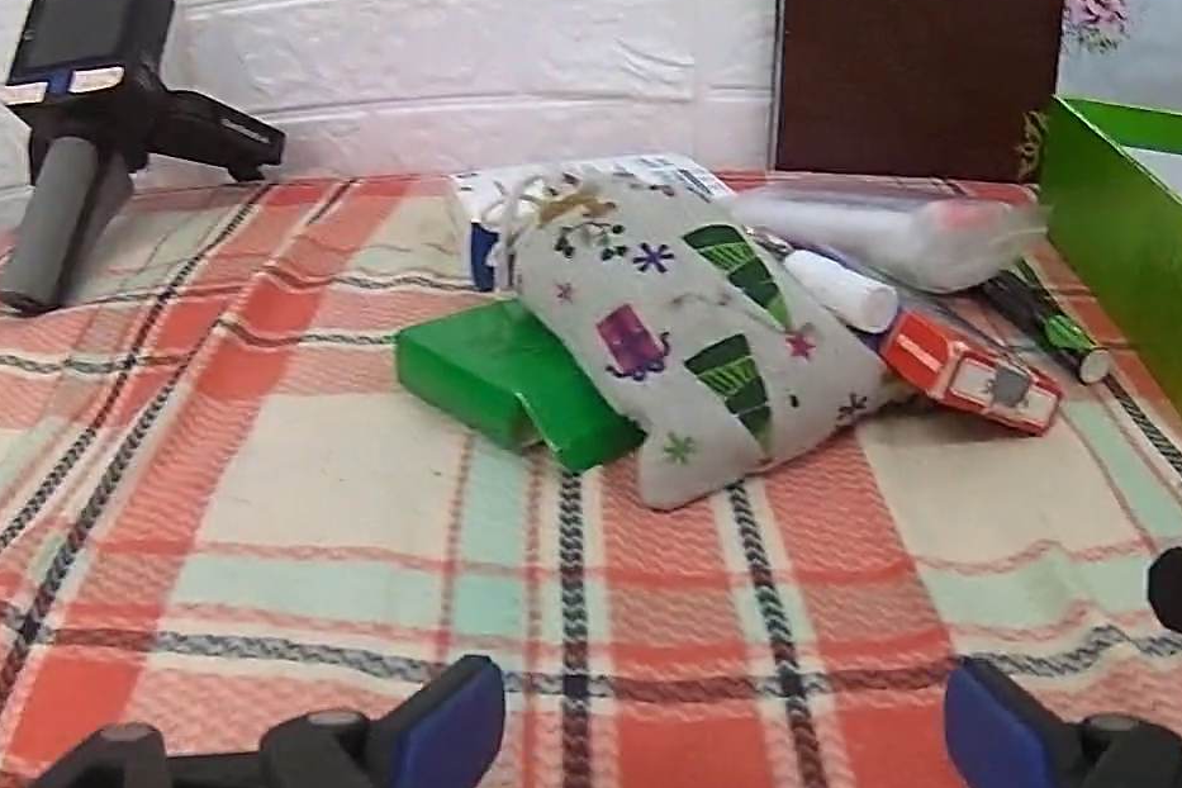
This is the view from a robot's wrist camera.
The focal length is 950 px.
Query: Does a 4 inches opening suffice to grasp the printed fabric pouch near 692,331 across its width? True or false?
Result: true
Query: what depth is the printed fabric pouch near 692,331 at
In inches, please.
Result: about 10.5 inches
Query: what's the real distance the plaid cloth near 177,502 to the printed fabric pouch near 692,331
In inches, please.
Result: about 6.4 inches
